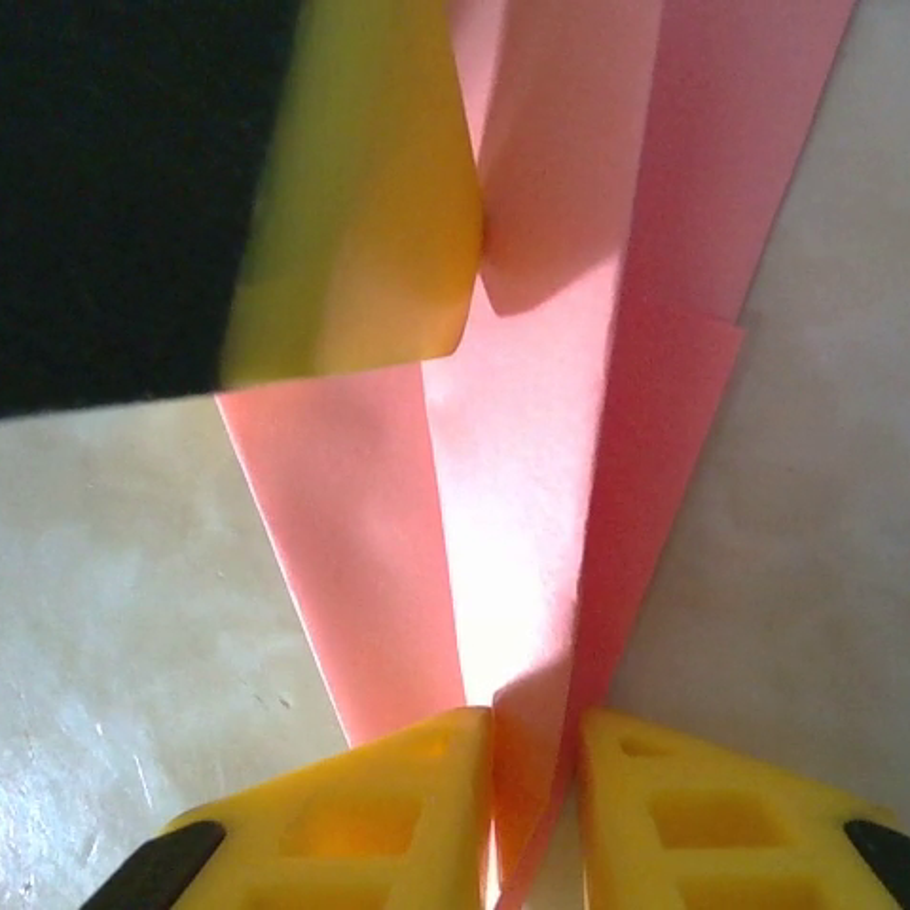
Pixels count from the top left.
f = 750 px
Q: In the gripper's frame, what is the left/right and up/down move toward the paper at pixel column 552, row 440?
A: Right by 0.2 cm; up by 3.5 cm.
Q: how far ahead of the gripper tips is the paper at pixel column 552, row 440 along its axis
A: About 1.5 cm.
